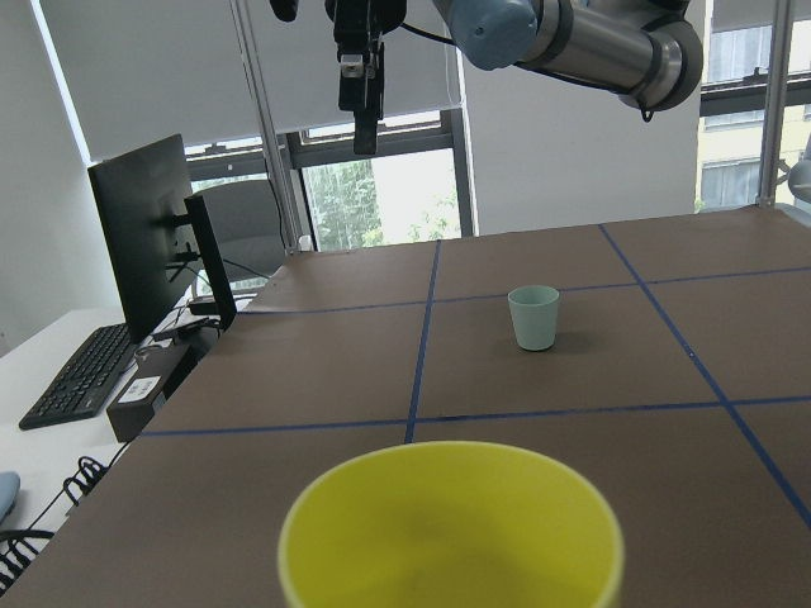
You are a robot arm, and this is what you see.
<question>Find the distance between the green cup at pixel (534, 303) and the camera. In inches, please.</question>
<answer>37.1 in.</answer>
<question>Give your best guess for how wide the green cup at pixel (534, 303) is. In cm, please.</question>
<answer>6.7 cm.</answer>
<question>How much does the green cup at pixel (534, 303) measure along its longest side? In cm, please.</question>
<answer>10.5 cm.</answer>
